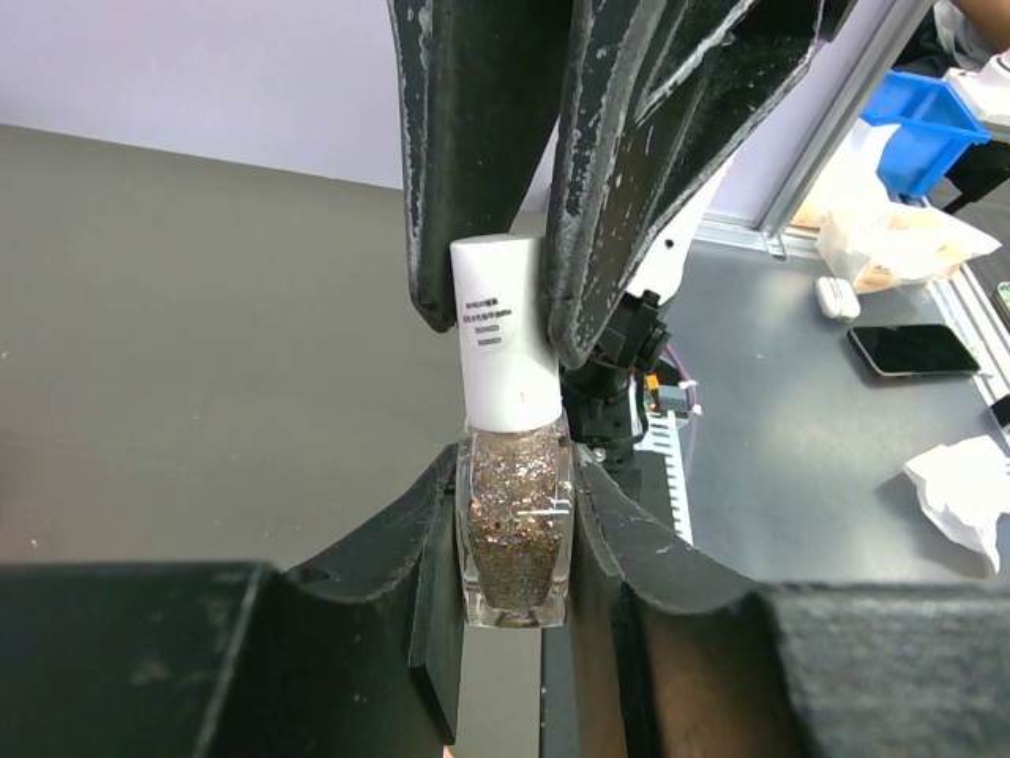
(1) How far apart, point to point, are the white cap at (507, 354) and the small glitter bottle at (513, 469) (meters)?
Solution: 0.020
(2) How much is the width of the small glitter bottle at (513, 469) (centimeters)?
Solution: 1.8
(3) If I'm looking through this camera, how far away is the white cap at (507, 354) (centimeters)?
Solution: 9.7
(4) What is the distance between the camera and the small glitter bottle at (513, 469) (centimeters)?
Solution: 10.4
